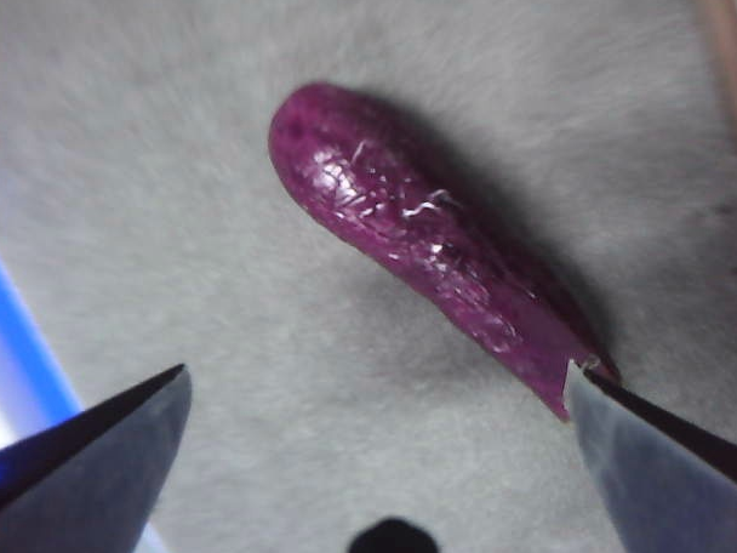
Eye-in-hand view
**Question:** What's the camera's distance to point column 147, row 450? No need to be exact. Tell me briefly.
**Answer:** Around 9cm.

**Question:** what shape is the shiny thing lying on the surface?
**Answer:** long and rounded, slightly tapered

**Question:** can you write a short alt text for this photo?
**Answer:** A shiny vegetable-like object lies on a grey surface between two gripper fingers.

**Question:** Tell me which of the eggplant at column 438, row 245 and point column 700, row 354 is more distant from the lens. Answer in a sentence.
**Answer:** The farther one is point column 700, row 354.

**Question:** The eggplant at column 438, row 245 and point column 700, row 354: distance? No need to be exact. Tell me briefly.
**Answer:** approx 13cm

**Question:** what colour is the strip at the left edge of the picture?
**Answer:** The strip on the left is bright blue.

